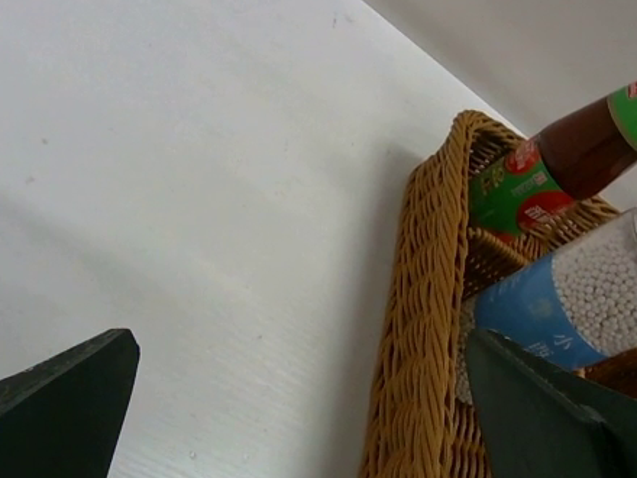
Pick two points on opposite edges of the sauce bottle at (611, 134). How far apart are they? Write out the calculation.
Real size ≈ 4.3 cm
Endpoints: (591, 103), (632, 165)
Size in the image = √((632 − 591)² + (165 − 103)²) = 74 px
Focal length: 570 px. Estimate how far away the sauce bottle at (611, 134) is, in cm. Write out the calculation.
Depth = focal length × real size ÷ size in the image = 570 × 4.3 ÷ 74 = 33.1 cm
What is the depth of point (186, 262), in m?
0.281
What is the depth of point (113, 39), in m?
0.325
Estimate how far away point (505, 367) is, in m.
0.119
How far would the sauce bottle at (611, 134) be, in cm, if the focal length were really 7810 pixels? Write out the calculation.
Depth = focal length × real size ÷ size in the image = 7810 × 4.3 ÷ 74 = 453.8 cm
